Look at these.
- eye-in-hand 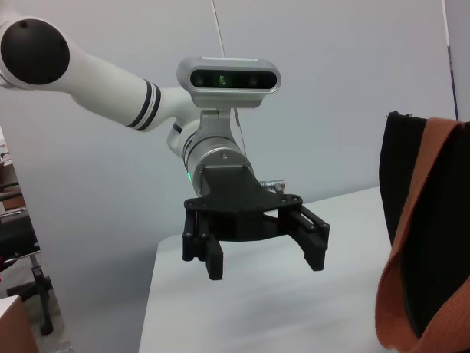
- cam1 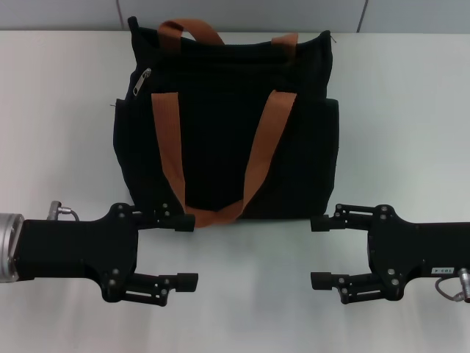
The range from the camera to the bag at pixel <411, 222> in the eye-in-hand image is 32.3 cm.
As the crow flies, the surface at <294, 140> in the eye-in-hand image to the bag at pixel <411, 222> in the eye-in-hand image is 52.8 cm.
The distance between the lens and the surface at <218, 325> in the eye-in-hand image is 48.3 cm.
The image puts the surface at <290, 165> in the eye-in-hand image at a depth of 84.9 cm.
